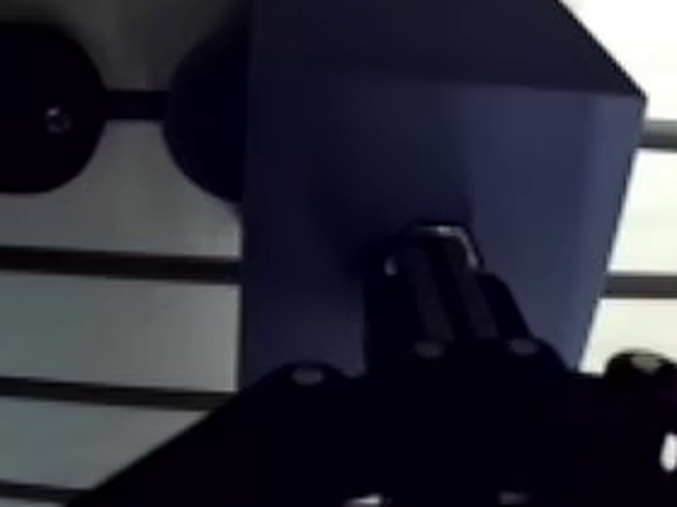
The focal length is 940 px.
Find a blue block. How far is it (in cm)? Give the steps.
Location: (445, 110)
Opposite edges: (245, 180), (624, 186)
Size in the image = sqrt((624 - 245)^2 + (186 - 180)^2) = 379 px
Physical size: about 7.3 cm
Depth = focal length * physical size / size in the image = 940 * 7.3 / 379 = 18.1 cm
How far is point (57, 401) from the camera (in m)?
0.292
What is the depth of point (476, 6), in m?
0.204
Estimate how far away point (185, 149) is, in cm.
23.6
